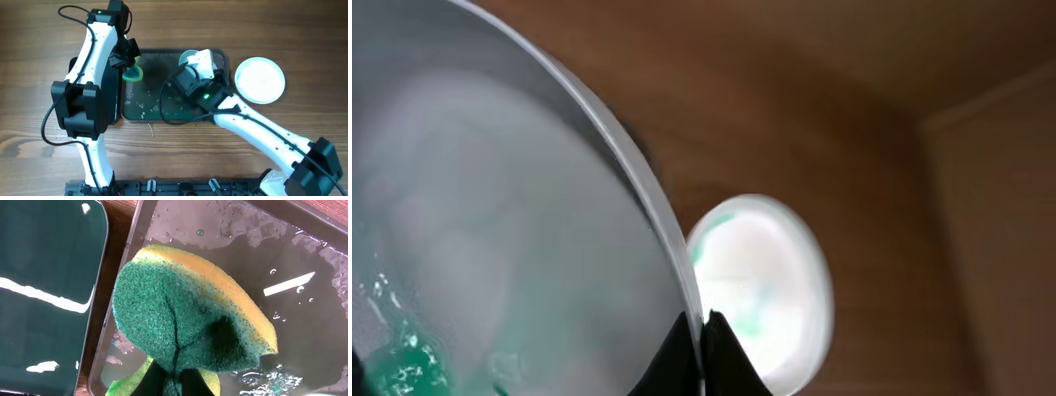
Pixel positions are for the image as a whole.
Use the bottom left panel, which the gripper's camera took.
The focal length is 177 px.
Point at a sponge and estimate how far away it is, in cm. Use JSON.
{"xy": [184, 320], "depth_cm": 7.3}
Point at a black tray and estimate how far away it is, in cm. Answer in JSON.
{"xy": [49, 281], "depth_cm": 16.7}
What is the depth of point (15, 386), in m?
0.222
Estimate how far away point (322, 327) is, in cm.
22.0
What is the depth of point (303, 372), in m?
0.256
